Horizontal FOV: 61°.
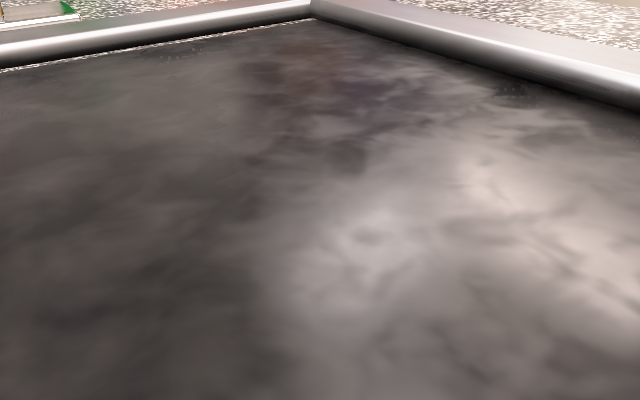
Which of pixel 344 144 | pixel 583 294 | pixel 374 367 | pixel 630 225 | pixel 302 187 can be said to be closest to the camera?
pixel 374 367

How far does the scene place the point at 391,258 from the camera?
0.611 feet

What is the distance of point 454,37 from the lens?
381 mm

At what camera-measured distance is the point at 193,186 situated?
9.38 inches

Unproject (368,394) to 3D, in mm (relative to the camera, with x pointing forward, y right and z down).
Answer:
(137, 12, 49)

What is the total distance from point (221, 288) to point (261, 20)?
38.5cm

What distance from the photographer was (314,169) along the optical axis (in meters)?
0.25

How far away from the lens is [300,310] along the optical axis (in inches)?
6.49

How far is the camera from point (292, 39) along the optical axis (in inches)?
18.42

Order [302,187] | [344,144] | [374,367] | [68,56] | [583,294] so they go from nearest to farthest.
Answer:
[374,367] → [583,294] → [302,187] → [344,144] → [68,56]

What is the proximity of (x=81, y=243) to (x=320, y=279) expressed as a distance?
0.303ft

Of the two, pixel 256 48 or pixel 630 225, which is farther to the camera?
pixel 256 48

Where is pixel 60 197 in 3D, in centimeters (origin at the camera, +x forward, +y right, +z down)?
(23.4, -11.2, -0.1)

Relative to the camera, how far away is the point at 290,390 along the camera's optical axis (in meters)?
0.14

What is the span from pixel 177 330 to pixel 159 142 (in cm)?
14.7

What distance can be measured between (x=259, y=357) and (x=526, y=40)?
29.5 cm

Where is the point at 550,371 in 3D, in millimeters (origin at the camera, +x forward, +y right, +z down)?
(141, 60, 44)

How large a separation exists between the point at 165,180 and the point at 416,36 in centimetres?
24.6

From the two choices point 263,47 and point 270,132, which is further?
point 263,47

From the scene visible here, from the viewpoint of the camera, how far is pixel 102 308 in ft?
0.56

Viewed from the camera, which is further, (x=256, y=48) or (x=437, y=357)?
(x=256, y=48)

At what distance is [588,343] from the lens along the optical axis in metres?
0.15

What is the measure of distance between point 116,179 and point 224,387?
0.456ft
